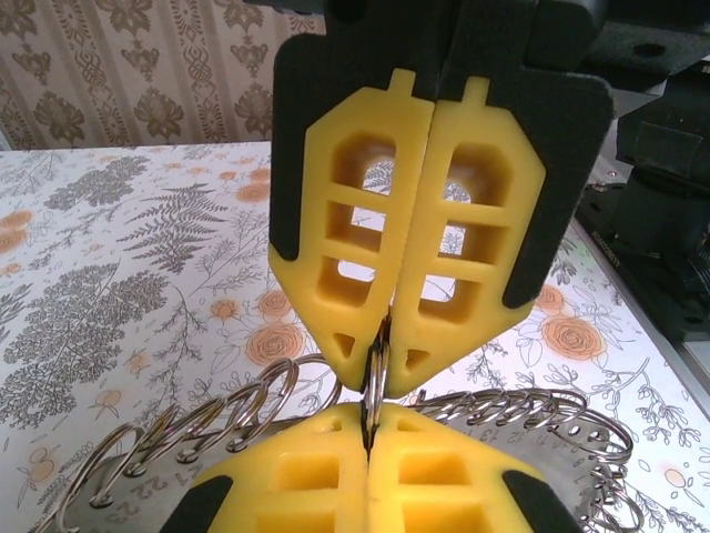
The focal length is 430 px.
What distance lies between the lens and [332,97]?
2.70 inches

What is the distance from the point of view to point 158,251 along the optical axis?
38.4 centimetres

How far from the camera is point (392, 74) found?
0.066 meters

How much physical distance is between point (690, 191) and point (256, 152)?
442 mm

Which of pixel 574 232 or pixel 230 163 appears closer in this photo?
pixel 574 232

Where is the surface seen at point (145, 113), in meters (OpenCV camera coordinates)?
(-0.298, -0.215, 0.601)

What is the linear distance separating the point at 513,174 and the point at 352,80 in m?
0.030

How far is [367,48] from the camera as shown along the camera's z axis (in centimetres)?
6.5

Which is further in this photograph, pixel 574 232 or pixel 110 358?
pixel 574 232

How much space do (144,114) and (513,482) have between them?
2.216ft

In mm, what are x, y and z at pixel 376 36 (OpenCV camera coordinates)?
(3, -34, 64)

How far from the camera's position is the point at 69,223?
42.4 centimetres

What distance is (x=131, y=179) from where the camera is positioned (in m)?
0.495

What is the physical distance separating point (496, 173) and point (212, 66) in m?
0.588

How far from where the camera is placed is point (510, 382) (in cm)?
26.7

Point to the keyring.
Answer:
[533,406]

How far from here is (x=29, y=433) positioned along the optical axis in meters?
0.248

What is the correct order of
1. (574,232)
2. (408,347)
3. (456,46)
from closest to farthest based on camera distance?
(456,46)
(408,347)
(574,232)
